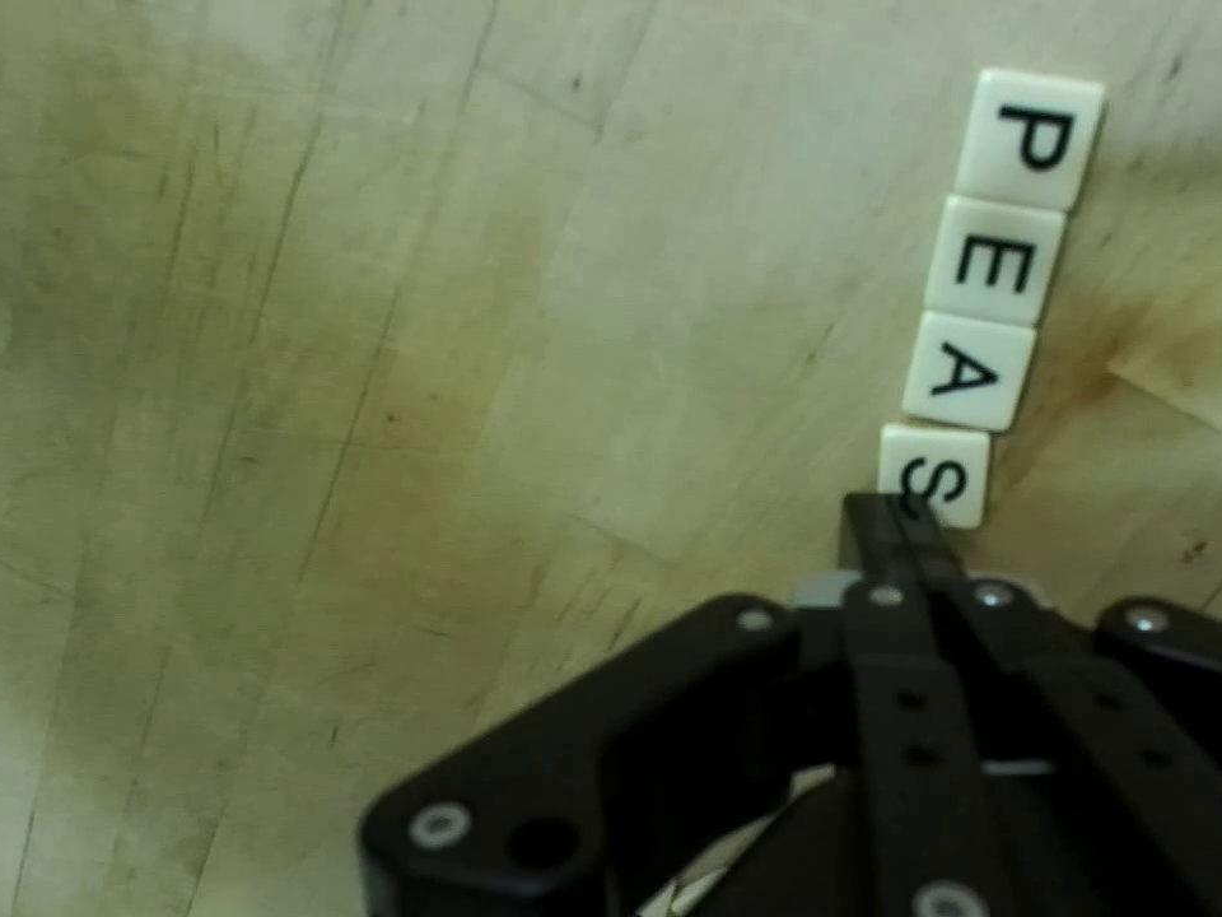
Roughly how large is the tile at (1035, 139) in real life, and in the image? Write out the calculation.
Real size ≈ 1.9 cm
Edges: (967, 126), (1091, 151)
Size in the image = √((1091 - 967)² + (151 - 126)²) = 126 px
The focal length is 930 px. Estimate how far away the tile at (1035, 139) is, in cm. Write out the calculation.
Depth = focal length · real size / size in the image = 930 · 1.9 / 126 = 14.0 cm
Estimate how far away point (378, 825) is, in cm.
8.4
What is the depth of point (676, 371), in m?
0.170
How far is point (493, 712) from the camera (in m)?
0.210
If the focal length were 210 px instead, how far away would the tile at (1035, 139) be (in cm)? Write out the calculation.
Depth = focal length · real size / size in the image = 210 · 1.9 / 126 = 3.2 cm
